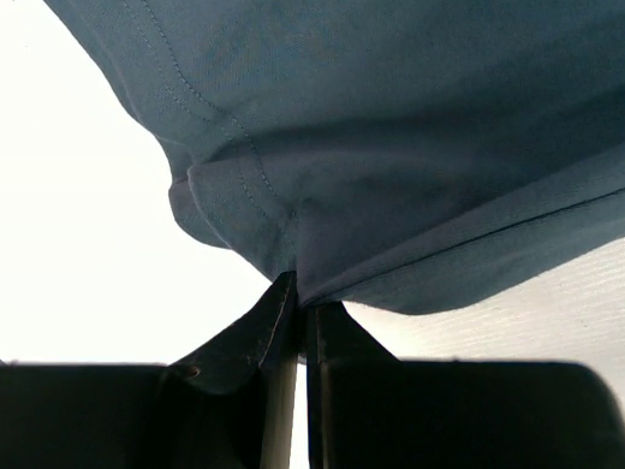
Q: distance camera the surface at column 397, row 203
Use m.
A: 0.145 m
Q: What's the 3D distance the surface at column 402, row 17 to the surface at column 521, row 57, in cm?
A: 3.4 cm
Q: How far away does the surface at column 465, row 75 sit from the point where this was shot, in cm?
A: 13.1 cm
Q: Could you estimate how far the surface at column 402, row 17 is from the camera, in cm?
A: 12.8 cm
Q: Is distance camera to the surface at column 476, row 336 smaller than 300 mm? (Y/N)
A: Y
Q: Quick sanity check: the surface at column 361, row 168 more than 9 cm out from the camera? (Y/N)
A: Y
